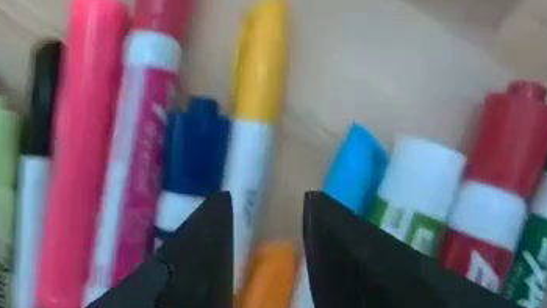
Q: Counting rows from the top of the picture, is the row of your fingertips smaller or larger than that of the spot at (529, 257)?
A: smaller
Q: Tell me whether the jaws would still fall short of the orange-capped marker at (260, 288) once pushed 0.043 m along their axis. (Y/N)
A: N
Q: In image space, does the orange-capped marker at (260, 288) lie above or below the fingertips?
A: below
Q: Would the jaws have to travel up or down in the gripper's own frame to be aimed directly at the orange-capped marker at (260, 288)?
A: down
